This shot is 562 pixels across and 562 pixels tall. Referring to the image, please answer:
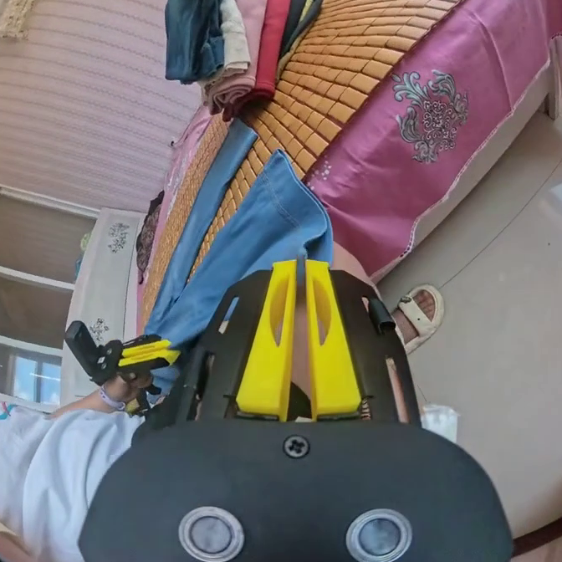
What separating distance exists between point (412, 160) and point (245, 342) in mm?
305

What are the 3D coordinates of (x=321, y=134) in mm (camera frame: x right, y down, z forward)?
(46, -173, 242)

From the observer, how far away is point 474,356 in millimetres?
437

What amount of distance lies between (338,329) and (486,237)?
2.035 ft

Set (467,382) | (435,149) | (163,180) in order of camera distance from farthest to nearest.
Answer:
(163,180), (467,382), (435,149)

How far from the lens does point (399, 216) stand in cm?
32.9

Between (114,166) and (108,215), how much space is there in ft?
1.542

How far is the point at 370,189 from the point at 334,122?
9.4 centimetres

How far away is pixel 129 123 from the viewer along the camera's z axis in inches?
55.79

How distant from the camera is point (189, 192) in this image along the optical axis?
78.2cm

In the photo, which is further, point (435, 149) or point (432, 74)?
point (435, 149)

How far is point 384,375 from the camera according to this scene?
0.064 metres

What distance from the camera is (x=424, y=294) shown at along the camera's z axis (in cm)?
53.5

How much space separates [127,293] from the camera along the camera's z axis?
159.5 centimetres

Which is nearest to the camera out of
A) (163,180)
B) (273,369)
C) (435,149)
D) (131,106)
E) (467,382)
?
(273,369)

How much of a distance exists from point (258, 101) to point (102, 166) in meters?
2.027

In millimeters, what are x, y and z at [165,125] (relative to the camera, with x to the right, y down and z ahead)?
(-990, -1253, 1558)

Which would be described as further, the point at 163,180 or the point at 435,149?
the point at 163,180

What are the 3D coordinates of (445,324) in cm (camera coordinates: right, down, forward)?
(42.0, 11.8, 50.9)

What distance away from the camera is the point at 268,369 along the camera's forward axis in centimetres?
7.0

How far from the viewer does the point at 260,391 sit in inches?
2.55

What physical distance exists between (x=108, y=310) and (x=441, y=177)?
192.8 centimetres

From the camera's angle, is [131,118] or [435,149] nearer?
[435,149]
